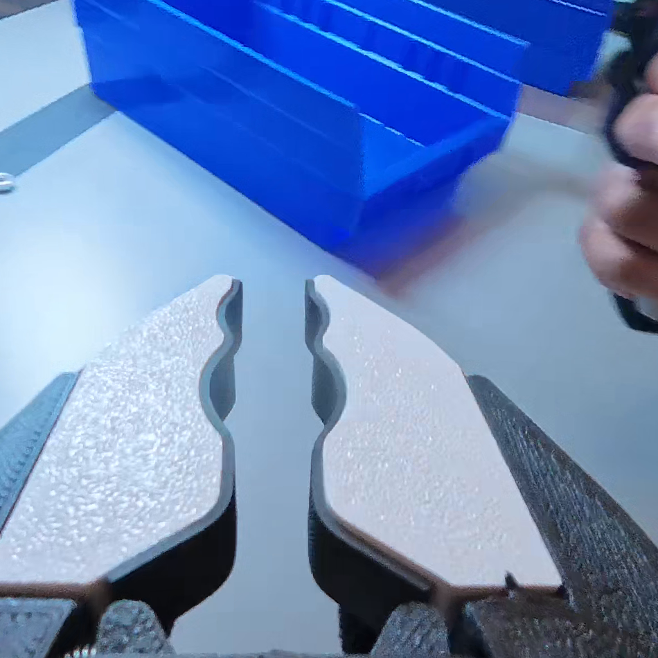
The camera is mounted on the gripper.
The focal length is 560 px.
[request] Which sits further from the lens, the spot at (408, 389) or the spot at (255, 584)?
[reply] The spot at (255, 584).
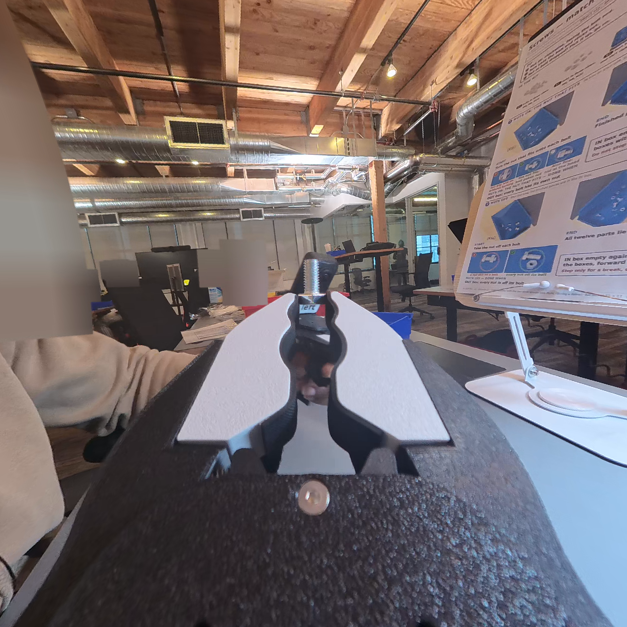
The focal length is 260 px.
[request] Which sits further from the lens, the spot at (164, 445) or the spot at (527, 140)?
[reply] The spot at (527, 140).
